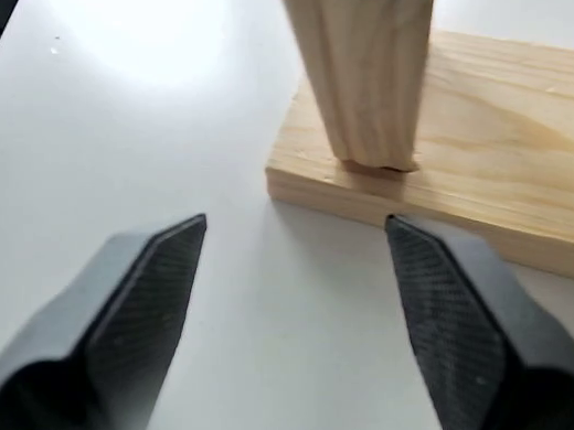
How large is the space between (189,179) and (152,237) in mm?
129

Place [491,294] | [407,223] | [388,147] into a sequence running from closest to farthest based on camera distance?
1. [491,294]
2. [407,223]
3. [388,147]

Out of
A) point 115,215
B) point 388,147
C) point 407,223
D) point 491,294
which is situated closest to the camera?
point 491,294

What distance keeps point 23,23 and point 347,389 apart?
0.37 meters

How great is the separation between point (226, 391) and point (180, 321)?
7.5 cm

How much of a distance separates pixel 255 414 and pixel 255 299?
0.05 meters

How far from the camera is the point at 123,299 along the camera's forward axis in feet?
0.19

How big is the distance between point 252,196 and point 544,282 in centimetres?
14.5

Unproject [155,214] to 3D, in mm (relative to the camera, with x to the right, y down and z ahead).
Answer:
(-73, 0, 186)

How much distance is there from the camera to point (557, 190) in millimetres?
148

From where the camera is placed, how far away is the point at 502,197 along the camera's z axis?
0.486 ft

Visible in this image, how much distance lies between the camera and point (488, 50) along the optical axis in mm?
193

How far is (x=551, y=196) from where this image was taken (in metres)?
0.15

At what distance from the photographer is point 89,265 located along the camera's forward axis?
0.07m

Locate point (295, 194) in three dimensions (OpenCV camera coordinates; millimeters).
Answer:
(4, -11, 175)

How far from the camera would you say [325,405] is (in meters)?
0.14

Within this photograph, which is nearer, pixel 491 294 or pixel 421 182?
pixel 491 294

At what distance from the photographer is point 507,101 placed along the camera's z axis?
0.572ft

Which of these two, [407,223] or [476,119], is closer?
[407,223]

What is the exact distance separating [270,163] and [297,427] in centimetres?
11.6

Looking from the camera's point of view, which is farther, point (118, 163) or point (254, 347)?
point (118, 163)

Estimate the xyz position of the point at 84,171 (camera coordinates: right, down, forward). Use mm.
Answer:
(-123, -26, 203)

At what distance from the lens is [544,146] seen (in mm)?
160
